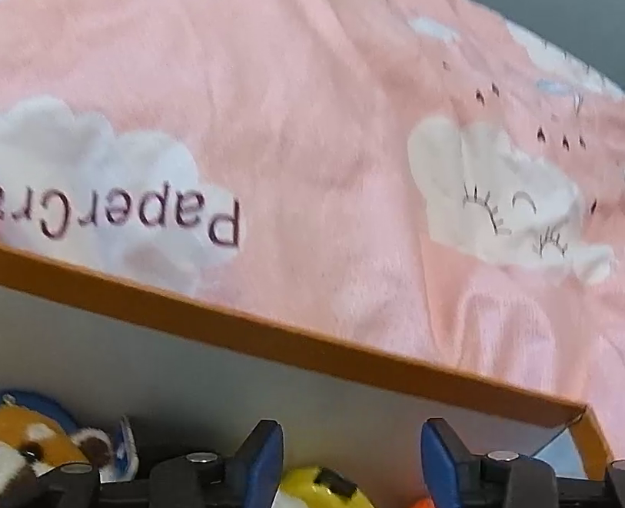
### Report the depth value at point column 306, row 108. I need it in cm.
32.0 cm

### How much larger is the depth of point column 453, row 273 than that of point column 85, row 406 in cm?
13.7 cm

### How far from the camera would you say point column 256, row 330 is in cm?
16.9 cm

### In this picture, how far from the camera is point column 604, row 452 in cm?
18.9 cm

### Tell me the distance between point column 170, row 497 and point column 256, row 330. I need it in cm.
8.4 cm

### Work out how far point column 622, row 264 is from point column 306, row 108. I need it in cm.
33.7 cm

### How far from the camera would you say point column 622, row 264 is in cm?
47.2 cm

